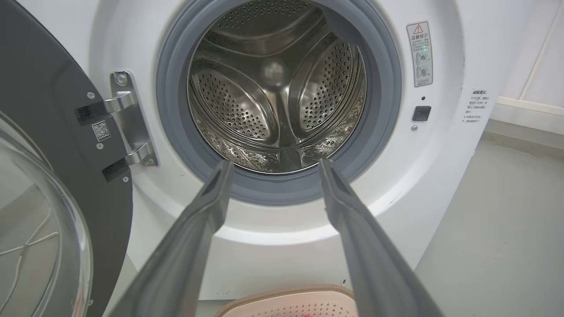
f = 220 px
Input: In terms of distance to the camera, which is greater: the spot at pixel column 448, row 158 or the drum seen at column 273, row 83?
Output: The drum seen at column 273, row 83.
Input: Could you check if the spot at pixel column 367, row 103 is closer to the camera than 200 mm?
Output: No.
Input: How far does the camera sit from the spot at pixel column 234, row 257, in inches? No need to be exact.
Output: 17 in.
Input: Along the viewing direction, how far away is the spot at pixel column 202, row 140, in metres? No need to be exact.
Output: 0.40 m.
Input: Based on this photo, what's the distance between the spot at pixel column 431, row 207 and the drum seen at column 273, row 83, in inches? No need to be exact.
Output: 20 in.
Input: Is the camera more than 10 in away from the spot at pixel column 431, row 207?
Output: Yes.
